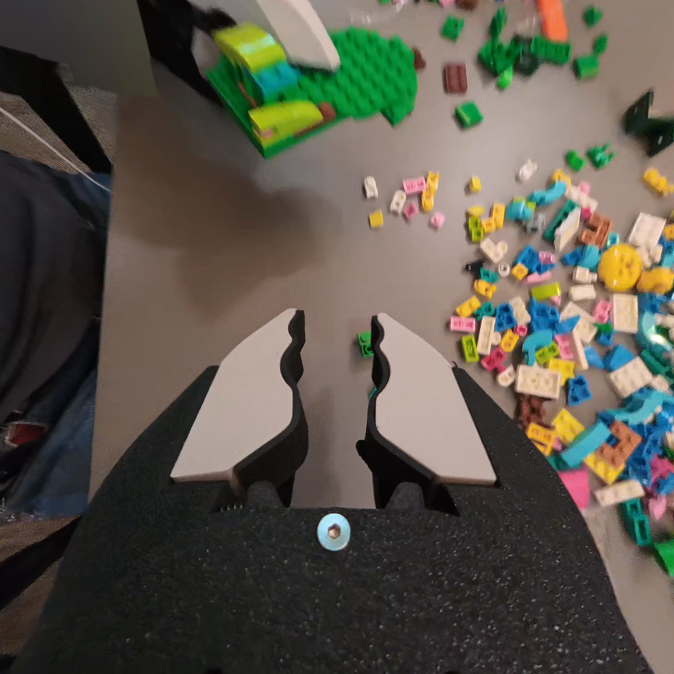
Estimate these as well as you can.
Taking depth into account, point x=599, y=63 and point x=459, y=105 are 125 mm apart.
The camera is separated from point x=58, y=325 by 247 mm.
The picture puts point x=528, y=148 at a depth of 214 mm.
